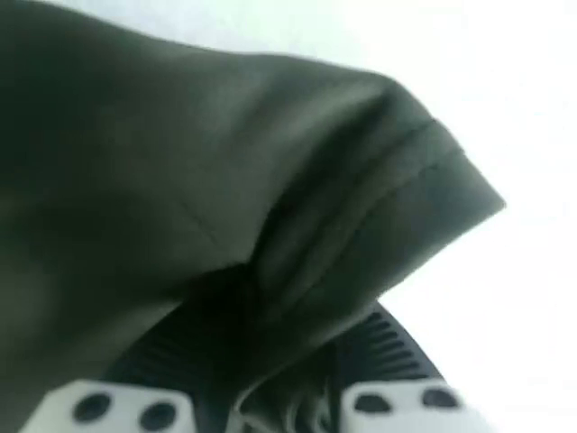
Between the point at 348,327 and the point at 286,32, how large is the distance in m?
0.071

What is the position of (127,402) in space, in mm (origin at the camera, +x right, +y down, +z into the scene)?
(-31, 33, 74)

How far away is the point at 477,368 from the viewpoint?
14.5cm

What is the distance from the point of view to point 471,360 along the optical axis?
5.63 inches

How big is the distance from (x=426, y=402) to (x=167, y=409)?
49mm

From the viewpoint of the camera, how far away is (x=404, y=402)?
77 mm

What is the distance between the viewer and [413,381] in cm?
8.4

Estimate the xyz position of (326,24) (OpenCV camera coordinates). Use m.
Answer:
(0.006, -0.041, 0.088)

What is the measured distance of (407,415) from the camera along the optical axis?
74 millimetres

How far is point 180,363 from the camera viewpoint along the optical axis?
0.089 meters

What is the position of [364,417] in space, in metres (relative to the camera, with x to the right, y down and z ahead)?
(0.012, 0.036, 0.074)

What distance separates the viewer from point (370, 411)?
7.7 cm

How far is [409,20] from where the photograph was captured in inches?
3.38

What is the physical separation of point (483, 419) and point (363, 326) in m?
0.035

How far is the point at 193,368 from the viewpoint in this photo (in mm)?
88
